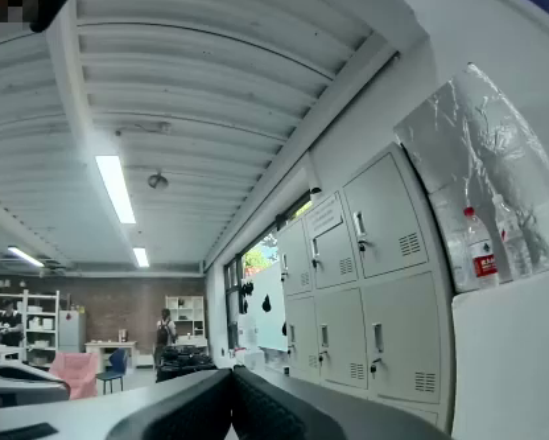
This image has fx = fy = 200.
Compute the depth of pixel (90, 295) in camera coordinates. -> The camera is 3.40 m from pixel (90, 295).
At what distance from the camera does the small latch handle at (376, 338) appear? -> Roughly 0.64 m from the viewpoint.
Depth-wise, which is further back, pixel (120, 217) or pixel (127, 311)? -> Pixel (127, 311) is further away.
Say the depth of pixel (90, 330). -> I'd estimate 3.03 m.
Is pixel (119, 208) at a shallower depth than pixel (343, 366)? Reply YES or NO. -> NO
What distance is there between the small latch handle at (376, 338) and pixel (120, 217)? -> Best guess: 2.72 m.
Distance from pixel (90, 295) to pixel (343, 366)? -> 5.67 m
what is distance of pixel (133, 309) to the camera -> The camera is 3.80 m from pixel (133, 309).
